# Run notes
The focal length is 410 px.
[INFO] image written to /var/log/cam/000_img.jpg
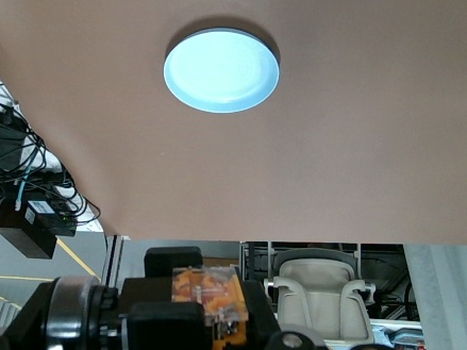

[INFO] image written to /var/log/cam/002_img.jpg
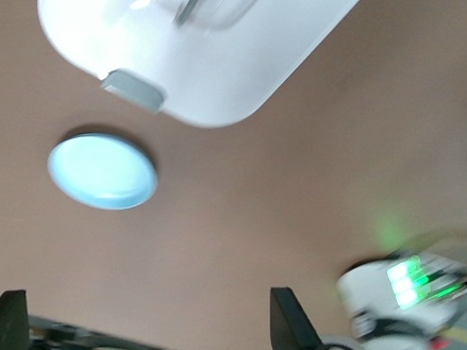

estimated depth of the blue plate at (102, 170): 754 mm
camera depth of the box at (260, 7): 354 mm
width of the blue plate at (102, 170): 202 mm
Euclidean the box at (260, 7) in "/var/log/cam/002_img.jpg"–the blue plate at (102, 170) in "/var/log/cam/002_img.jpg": 479 mm
